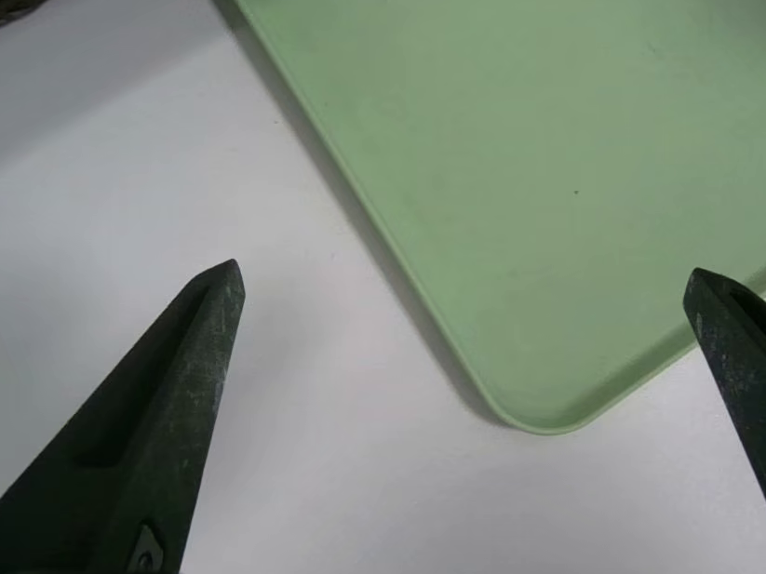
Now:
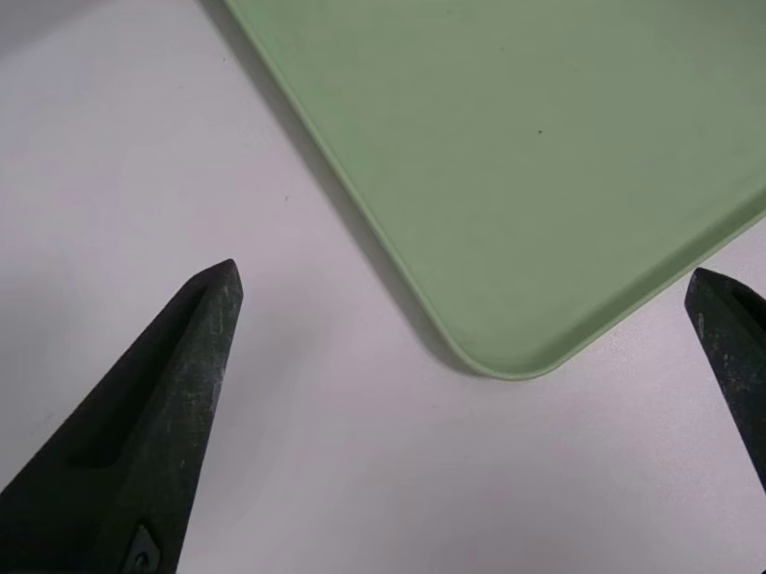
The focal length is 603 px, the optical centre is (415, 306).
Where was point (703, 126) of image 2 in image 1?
[738, 183]
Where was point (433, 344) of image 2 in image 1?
[466, 395]
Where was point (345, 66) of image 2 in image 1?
[388, 122]
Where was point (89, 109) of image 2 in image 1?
[141, 162]
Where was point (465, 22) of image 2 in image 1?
[506, 79]
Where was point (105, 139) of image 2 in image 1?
[156, 191]
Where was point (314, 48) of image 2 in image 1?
[357, 105]
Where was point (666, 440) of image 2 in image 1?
[692, 493]
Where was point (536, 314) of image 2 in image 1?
[567, 368]
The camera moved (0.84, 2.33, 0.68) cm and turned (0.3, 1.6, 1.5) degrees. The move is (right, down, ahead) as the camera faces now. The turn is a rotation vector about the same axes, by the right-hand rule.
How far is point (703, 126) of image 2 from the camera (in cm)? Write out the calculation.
Same point in image 1: (738, 183)
Lens distortion: small
With the camera's turn undone = (738, 183) rotated by (-0.3, -1.6, -1.5) degrees = (713, 180)
Disparity in y = 180 − 126 = 54 px
Pixels from centre = 180 − 306 = -126 px
Depth = (focal length × move down − pixels from centre × move ahead) ÷ disparity = (603 × 2.33 − (-126) × 0.68) ÷ 54 = (1404.99 − (-85.68)) ÷ 54 = 1490.67 ÷ 54 = 27.6 cm
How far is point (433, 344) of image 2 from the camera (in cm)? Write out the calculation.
Same point in image 1: (466, 395)
Lens distortion: small
With the camera's turn undone = (466, 395) rotated by (-0.3, -1.6, -1.5) degrees = (451, 397)
Disparity in y = 397 − 344 = 53 px
Pixels from centre = 397 − 306 = 91 px
Depth = (focal length × move down − pixels from centre × move ahead) ÷ disparity = (603 × 2.33 − 91 × 0.68) ÷ 53 = (1404.99 − 61.88) ÷ 53 = 1343.11 ÷ 53 = 25.3 cm
